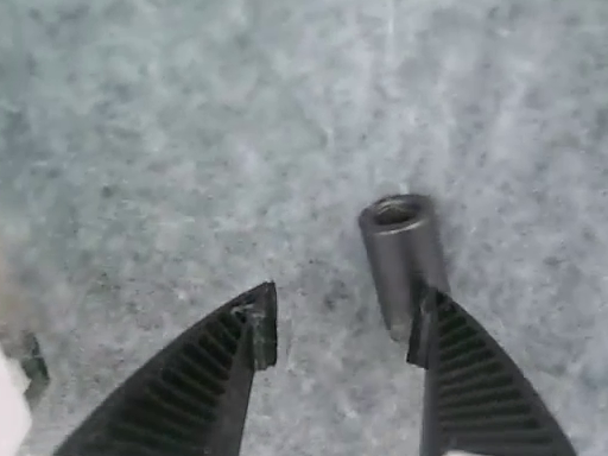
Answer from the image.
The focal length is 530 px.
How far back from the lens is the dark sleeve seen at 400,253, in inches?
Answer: 5.3 inches
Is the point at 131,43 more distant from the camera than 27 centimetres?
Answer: no
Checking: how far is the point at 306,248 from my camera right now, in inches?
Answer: 5.5 inches
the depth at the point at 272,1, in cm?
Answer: 11.4 centimetres
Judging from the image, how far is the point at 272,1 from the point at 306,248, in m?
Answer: 0.060 metres
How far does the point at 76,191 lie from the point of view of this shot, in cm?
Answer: 13.4 centimetres
